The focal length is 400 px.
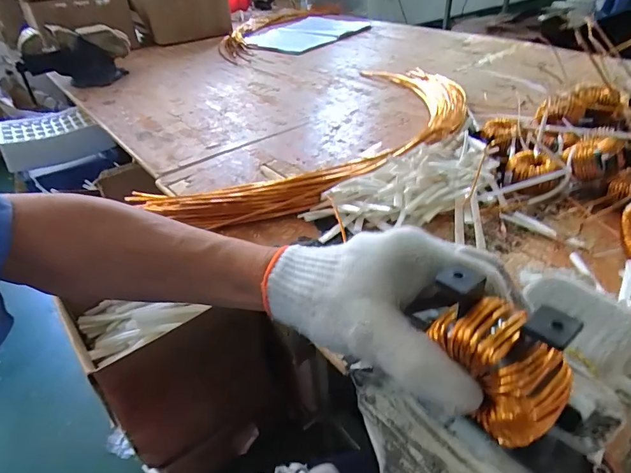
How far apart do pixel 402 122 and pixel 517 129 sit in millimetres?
235

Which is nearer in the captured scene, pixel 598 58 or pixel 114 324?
pixel 114 324

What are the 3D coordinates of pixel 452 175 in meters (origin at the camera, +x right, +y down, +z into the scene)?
(0.203, -0.090, 0.600)

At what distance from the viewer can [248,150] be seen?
0.779m

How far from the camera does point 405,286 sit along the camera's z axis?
23.4 centimetres

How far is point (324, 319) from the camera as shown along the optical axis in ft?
0.791

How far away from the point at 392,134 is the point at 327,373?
0.642 m

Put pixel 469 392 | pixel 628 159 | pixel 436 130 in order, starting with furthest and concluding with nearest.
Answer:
pixel 436 130, pixel 628 159, pixel 469 392

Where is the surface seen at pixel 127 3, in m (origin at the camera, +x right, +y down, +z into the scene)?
(-0.762, -0.942, 1.637)

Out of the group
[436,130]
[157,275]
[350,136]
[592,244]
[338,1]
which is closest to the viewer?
[157,275]

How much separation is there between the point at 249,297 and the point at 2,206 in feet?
0.646

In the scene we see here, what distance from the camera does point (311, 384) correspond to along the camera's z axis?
42.63 inches

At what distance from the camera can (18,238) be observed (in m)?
0.300

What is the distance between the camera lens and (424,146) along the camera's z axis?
0.669m

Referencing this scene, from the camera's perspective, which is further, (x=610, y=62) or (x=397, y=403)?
(x=610, y=62)

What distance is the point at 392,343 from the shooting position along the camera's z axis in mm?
215

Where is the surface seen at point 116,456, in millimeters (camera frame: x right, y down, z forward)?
(-563, 621, 1143)

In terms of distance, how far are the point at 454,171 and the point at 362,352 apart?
1.480 feet

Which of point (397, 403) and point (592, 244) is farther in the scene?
point (592, 244)

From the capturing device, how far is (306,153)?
0.755m

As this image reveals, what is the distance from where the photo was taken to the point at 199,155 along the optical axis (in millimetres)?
776

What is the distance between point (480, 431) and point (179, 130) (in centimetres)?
84.5

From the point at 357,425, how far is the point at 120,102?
41.50 inches
